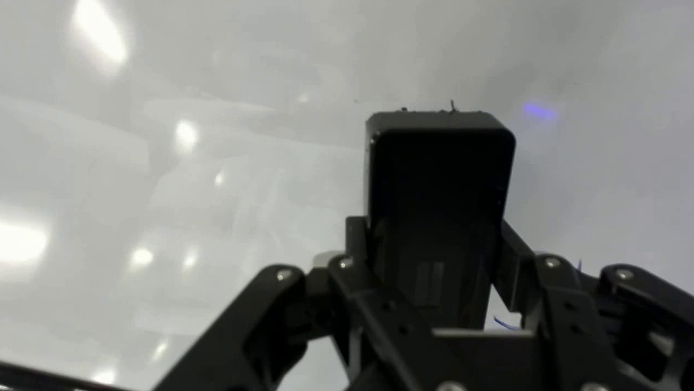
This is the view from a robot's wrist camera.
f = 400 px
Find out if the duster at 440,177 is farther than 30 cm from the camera no
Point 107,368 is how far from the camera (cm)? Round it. about 24 cm
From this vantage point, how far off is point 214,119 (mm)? about 219 mm
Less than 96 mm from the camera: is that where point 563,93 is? no
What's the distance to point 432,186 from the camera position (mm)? about 140 mm
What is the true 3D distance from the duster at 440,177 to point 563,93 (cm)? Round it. about 13 cm
